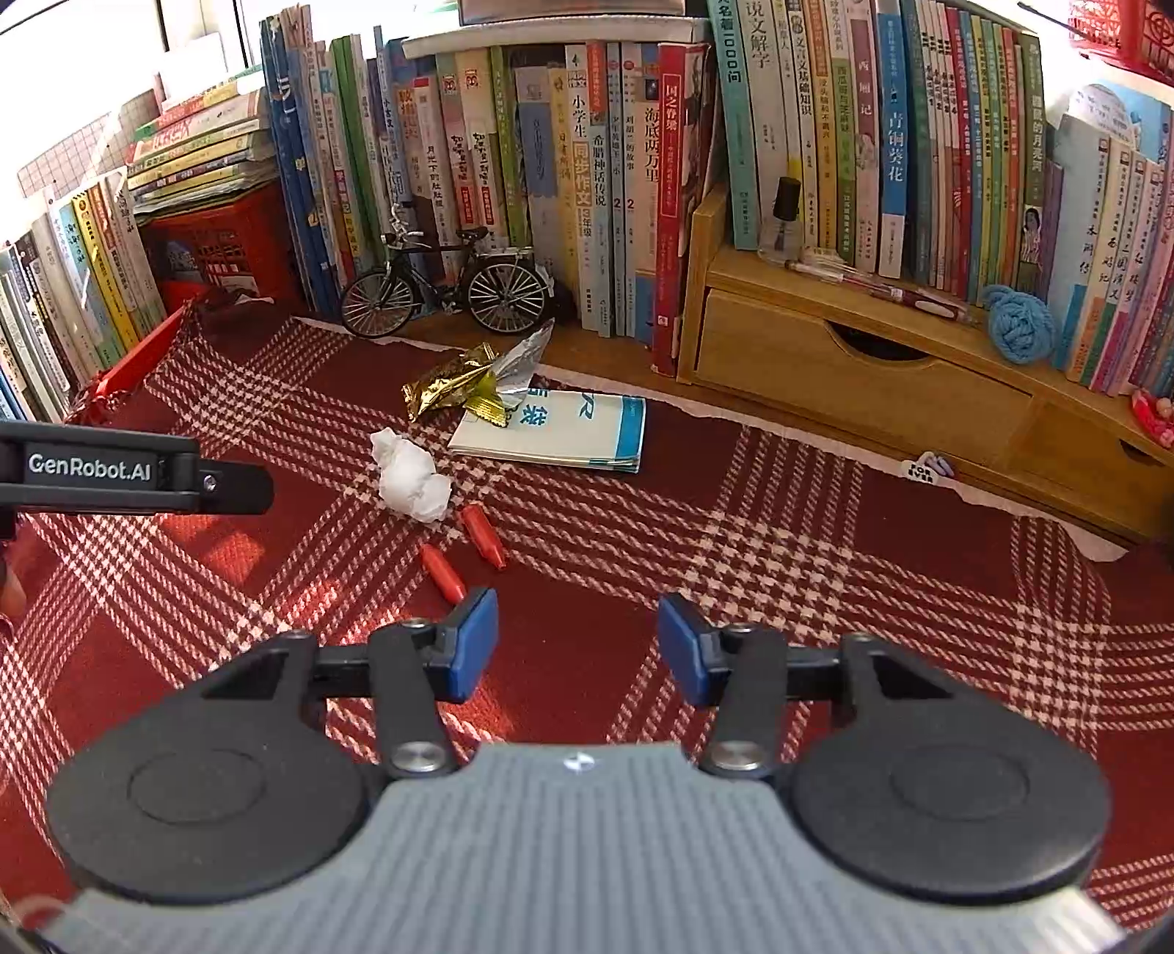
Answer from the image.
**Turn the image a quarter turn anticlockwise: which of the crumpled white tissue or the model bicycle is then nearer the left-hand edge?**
The model bicycle

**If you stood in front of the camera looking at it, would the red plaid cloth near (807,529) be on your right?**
No

